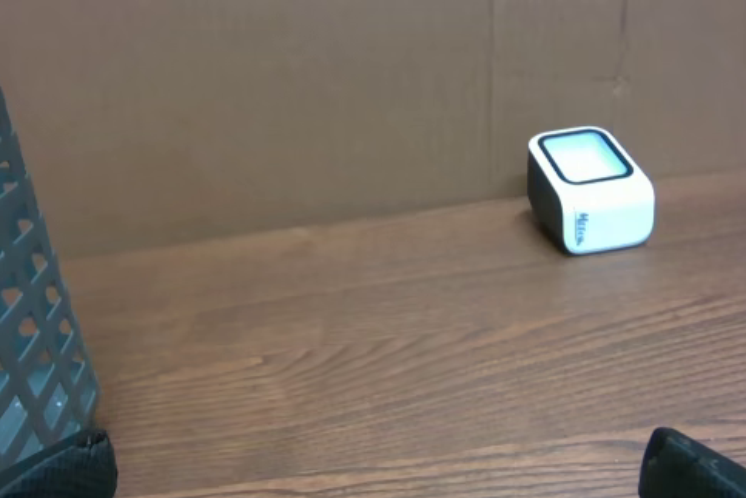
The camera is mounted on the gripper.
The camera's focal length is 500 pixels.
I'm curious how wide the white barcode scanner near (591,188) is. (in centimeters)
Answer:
11.5 cm
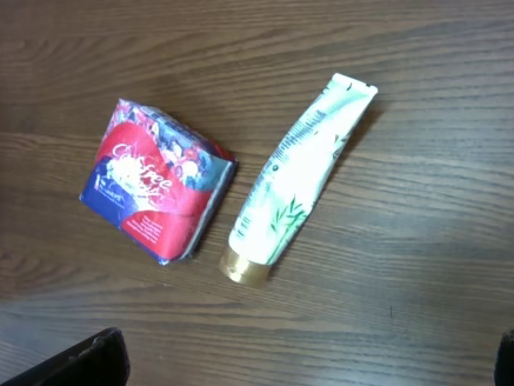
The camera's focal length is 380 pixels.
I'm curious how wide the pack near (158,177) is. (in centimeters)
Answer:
13.3 cm
